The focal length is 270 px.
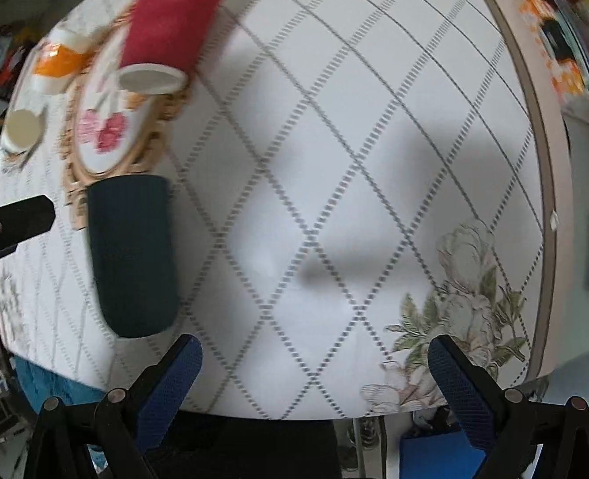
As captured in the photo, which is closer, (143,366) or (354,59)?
(354,59)

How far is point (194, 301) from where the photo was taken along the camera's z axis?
0.211 metres

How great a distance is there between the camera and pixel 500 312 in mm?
173

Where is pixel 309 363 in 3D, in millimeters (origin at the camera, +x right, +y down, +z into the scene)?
(11, 97, 197)

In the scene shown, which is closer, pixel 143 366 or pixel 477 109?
pixel 477 109

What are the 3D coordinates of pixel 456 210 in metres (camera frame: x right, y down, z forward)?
(0.122, -0.024, 0.179)

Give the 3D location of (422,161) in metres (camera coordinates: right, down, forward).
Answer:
(0.095, -0.060, 0.182)

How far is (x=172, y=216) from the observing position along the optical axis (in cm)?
21.3

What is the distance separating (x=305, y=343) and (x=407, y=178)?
145 mm

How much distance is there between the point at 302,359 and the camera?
0.197 metres

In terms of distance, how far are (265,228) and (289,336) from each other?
83 millimetres

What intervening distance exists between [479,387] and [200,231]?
0.205 meters

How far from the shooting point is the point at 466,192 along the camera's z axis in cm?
17.7

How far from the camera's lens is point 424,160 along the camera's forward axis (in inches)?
7.17

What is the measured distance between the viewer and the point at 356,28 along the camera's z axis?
0.185m

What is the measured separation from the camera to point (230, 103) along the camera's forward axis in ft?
0.667

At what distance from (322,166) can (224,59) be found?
141 millimetres

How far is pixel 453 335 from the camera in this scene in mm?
180

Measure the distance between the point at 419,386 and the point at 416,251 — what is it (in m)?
0.113

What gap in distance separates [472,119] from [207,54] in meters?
0.243

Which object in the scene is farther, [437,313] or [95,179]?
[95,179]
